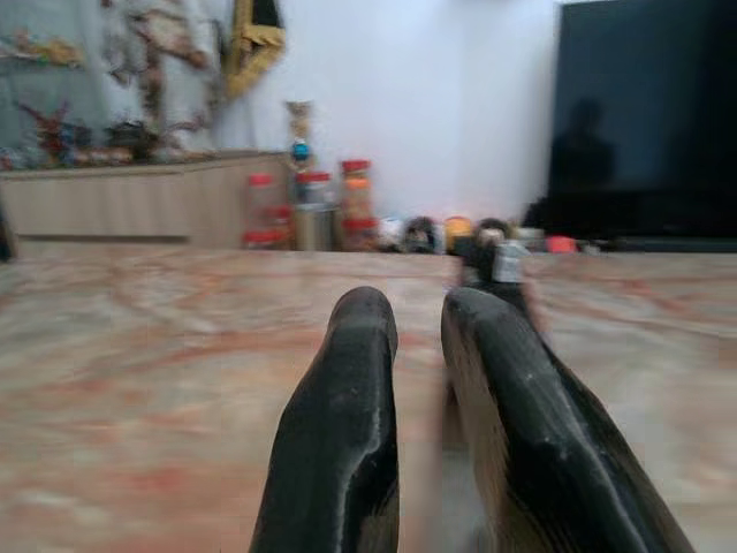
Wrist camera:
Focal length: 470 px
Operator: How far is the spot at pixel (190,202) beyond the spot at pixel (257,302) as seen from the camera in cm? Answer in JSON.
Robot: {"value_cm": 44.5}
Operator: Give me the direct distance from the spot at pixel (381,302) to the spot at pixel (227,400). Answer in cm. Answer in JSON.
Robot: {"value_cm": 34.0}
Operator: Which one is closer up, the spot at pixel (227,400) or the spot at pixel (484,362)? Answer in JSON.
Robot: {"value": "spot at pixel (484,362)"}
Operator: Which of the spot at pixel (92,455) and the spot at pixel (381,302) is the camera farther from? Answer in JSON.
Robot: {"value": "spot at pixel (92,455)"}
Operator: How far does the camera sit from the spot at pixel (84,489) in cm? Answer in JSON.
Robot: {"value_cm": 29.4}
